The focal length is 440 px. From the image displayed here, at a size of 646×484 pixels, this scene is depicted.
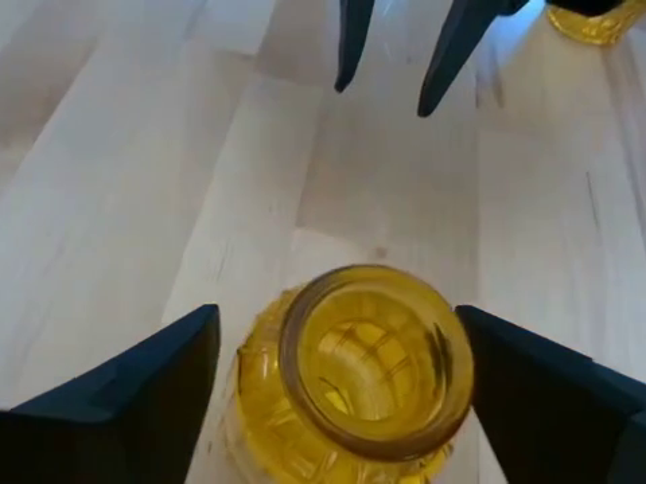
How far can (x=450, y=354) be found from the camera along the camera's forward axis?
9.3 cm

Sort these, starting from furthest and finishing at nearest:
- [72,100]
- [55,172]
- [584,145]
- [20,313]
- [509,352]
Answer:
[584,145]
[72,100]
[55,172]
[20,313]
[509,352]

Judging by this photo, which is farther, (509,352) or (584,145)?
(584,145)

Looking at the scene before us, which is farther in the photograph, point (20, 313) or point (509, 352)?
point (20, 313)

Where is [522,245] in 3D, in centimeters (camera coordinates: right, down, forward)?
(10.4, 0.2, 23.4)

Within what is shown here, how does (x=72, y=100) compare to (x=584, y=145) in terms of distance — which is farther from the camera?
(x=584, y=145)

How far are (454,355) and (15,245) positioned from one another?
192 mm

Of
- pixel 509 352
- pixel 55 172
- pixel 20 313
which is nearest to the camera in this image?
pixel 509 352

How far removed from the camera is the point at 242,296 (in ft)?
0.637

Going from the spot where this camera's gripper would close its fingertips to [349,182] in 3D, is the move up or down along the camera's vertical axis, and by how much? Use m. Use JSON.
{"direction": "up", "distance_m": 0.052}

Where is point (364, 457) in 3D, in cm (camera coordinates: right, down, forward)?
(0.7, 3.9, 7.9)

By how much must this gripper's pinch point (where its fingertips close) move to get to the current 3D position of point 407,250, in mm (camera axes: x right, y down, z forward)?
(39, -16, 111)

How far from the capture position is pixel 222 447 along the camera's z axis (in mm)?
164

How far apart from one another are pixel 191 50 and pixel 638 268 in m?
0.281

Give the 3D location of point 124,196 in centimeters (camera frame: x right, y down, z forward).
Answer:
(-9.7, -2.2, 20.7)

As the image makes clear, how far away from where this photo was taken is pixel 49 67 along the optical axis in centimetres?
23.8

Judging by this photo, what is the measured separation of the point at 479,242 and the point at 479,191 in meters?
0.033

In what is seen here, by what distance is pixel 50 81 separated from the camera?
0.766 ft

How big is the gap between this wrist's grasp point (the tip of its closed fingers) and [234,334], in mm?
88

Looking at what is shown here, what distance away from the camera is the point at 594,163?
27.2cm

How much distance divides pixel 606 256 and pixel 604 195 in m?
0.042

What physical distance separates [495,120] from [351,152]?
0.100 metres

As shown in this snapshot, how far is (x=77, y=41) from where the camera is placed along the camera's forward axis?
0.251 meters

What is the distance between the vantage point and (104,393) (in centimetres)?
6.0

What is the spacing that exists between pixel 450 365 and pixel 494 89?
0.249 m

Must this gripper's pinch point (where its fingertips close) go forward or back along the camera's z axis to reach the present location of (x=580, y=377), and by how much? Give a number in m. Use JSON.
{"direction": "back", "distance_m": 0.039}

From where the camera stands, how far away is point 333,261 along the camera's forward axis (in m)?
0.211
